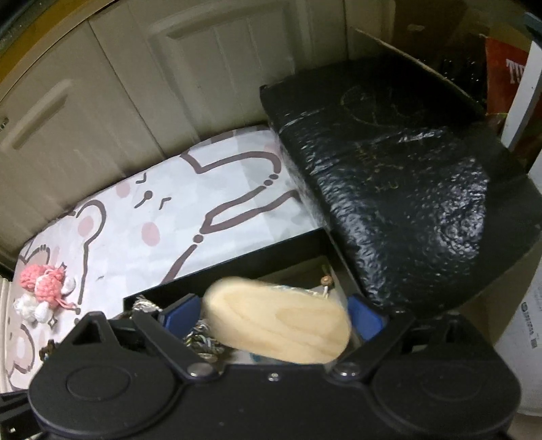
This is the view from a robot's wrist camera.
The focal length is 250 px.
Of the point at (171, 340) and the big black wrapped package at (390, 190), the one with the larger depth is the big black wrapped package at (390, 190).
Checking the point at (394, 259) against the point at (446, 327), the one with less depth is the point at (446, 327).
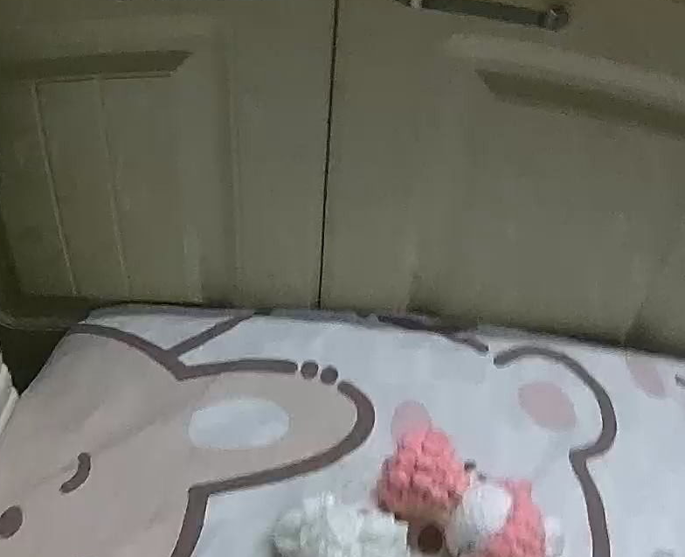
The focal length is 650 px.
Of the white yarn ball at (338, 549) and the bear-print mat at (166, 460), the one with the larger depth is the bear-print mat.
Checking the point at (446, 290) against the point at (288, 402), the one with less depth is the point at (288, 402).
